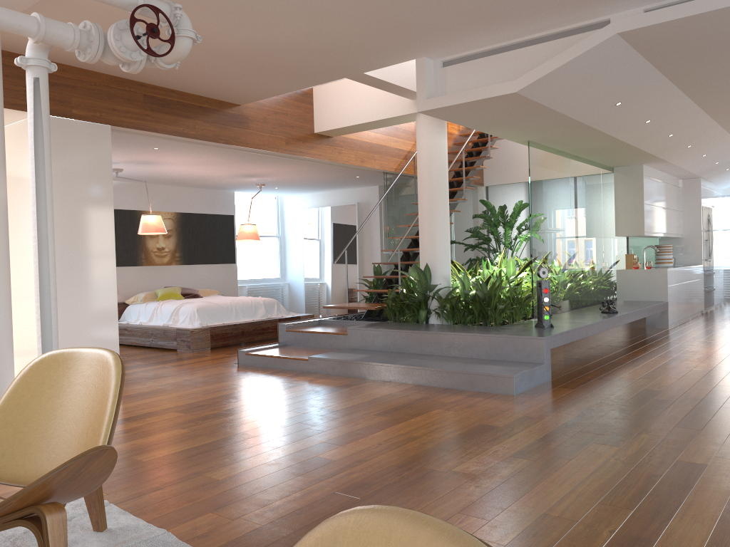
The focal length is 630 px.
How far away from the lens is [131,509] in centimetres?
271

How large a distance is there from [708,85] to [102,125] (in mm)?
5356

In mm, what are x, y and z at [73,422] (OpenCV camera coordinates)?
(-1047, 536, 2268)

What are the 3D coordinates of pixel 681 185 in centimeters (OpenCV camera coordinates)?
(531, -148, 1062)

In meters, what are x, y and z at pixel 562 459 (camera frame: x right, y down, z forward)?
(1.00, 0.94, 3.20)

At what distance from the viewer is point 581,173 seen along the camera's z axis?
794 centimetres

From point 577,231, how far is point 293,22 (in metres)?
4.80

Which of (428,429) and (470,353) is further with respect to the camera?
(470,353)

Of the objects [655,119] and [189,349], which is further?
[189,349]

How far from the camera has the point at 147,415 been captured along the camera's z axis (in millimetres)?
4441

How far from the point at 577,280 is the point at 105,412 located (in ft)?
21.6

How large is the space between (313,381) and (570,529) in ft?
11.1

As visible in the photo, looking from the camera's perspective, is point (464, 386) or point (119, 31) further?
point (464, 386)

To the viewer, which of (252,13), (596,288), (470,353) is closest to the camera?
(252,13)

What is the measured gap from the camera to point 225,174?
9.08 m

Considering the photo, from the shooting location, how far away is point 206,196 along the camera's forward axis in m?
10.7

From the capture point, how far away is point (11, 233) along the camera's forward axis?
533cm

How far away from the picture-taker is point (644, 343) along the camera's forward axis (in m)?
7.22

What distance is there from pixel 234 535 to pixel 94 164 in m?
3.89

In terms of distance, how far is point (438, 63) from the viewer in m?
5.28

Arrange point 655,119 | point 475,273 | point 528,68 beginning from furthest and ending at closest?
point 475,273, point 655,119, point 528,68

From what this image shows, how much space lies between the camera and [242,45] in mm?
4811

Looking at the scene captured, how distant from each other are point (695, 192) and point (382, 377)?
7.77 m
